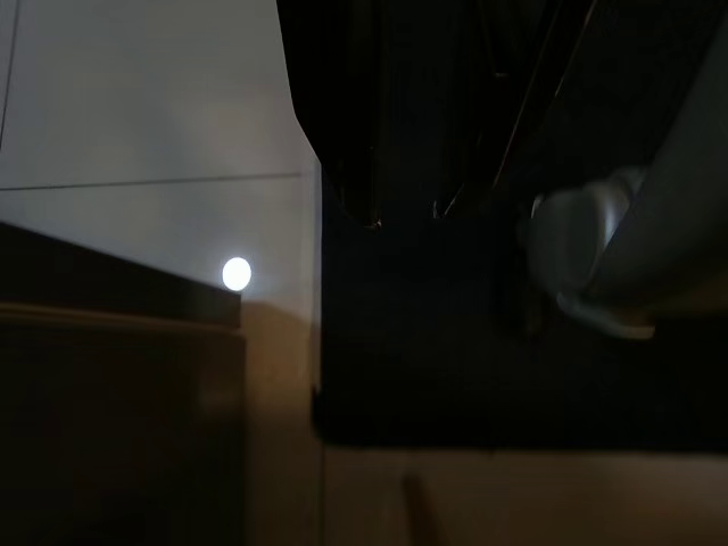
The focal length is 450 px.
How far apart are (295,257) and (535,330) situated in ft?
1.113

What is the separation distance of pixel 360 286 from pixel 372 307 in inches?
1.35

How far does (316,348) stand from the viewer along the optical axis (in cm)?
62.4

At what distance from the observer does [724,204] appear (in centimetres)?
14.6

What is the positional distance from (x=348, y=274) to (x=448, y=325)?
15.3 cm

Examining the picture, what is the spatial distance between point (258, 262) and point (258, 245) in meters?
0.025

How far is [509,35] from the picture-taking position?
6.5 cm

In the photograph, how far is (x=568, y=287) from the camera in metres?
0.285

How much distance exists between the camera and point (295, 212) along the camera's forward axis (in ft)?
2.103

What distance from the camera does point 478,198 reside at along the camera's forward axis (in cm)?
9.2

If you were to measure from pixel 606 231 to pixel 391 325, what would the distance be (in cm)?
38.9

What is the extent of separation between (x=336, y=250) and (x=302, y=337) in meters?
0.129

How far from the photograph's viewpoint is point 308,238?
636 mm

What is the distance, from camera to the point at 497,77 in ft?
0.225

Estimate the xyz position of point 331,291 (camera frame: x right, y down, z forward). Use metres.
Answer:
(-0.044, 0.015, 0.627)

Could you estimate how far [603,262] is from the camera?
23.5cm

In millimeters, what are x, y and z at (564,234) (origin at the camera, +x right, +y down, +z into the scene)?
(133, -30, 296)

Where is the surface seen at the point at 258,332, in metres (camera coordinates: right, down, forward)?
(-0.146, 0.073, 0.634)
